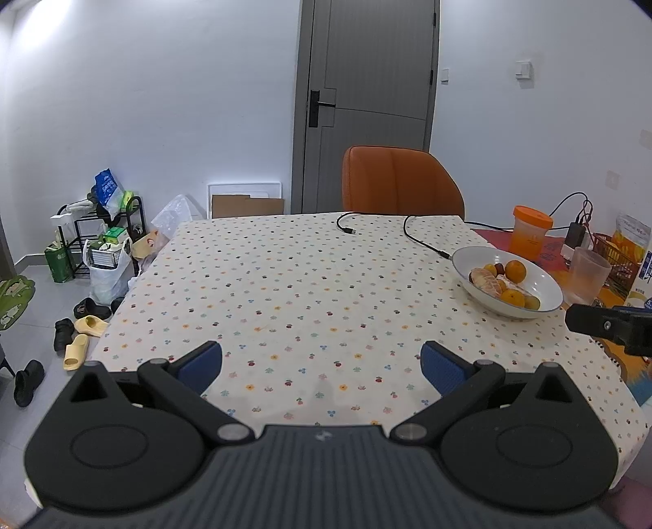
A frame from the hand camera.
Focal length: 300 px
Operator: Distance, point [518, 341] to the bowl at [541, 276], in m?
Robot: 0.187 m.
Operator: distance from camera to point [311, 83], in m?
Robot: 1.532 m.
Operator: From where this photo was taken, how far away is the bowl at [541, 276], in m?
Robot: 0.441 m.
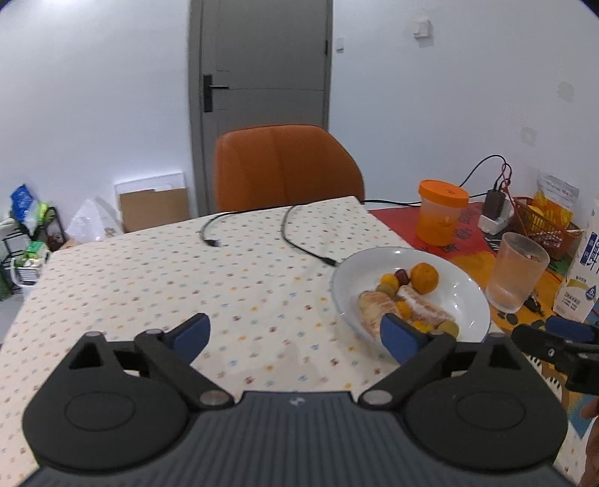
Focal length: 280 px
Operator: Distance, point [329, 429] to the orange chair at [286, 167], in m?
Robot: 0.755 m.
Operator: distance from camera to the white plate at [461, 296], in m?
Robot: 0.328 m.
Operator: From where this photo was taken, how far away is the orange-lidded jar at [442, 212], in m?
Robot: 0.453 m.
